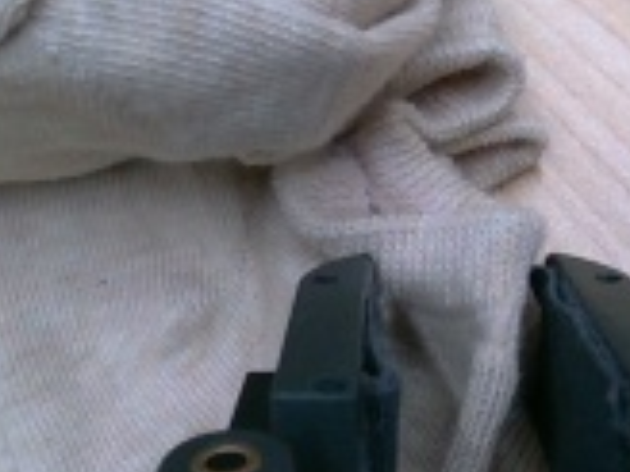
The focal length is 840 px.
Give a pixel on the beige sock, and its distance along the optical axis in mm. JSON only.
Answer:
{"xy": [147, 97], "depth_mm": 90}

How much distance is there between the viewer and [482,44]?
10.4 centimetres

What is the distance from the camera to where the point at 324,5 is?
90mm

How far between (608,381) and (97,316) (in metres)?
0.06

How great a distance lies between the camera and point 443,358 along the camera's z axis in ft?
0.29

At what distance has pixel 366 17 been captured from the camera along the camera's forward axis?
0.09 meters

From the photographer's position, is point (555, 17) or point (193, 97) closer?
point (193, 97)

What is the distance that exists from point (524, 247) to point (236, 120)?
0.03m

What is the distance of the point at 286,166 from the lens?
0.10 m

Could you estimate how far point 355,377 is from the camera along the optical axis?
0.226 feet

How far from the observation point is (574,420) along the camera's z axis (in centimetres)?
7.7

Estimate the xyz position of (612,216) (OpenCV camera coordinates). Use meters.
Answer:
(0.044, -0.003, 0.121)

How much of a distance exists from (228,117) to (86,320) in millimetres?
33

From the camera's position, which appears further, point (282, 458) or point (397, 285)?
point (397, 285)

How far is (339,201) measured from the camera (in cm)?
10.1

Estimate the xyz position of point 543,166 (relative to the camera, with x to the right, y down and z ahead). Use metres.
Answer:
(0.035, -0.011, 0.126)

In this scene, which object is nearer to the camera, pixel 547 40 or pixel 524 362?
pixel 524 362
